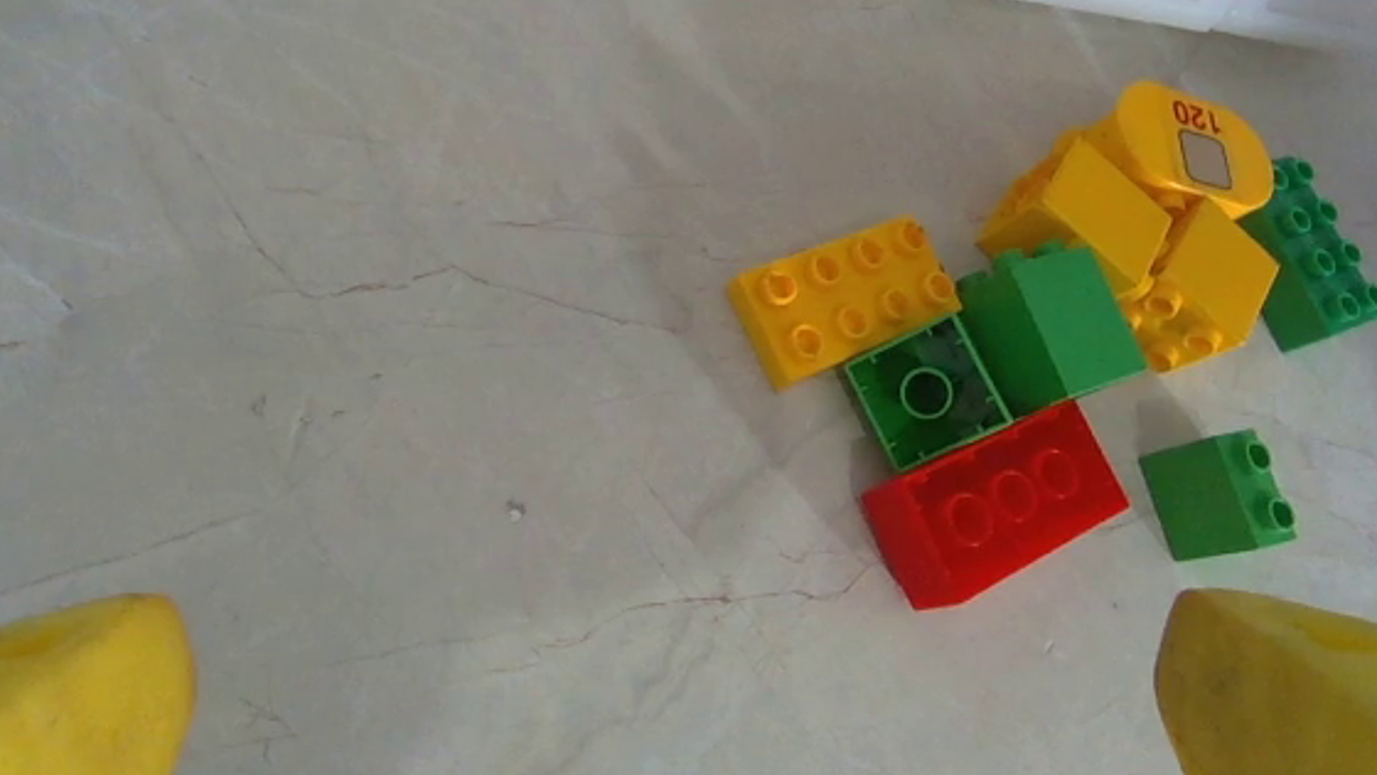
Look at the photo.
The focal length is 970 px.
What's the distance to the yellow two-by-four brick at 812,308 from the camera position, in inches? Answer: ~10.1in
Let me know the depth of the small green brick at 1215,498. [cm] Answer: ~26.7cm
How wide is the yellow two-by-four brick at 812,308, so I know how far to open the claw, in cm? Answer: ~3.0cm
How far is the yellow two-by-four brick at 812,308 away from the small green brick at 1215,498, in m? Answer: ~0.127m
